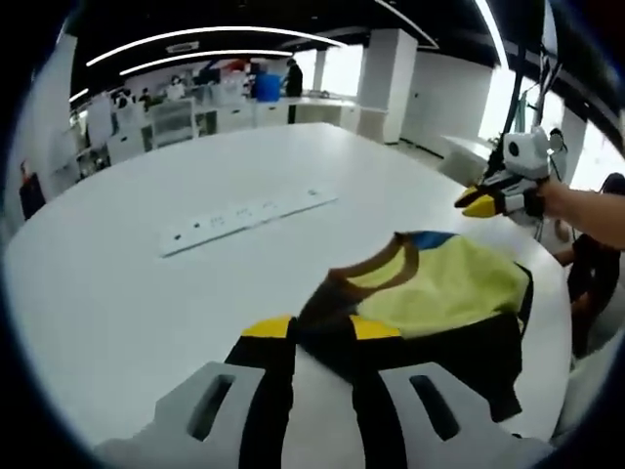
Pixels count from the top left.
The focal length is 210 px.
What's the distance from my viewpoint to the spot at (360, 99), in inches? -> 138.1 inches.
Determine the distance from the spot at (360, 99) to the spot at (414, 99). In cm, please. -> 126.2 centimetres.
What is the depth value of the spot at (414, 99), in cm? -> 351.5 centimetres.
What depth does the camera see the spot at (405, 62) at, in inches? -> 106.2 inches.
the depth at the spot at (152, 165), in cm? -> 43.2 centimetres.
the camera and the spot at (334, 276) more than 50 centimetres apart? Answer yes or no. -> No.
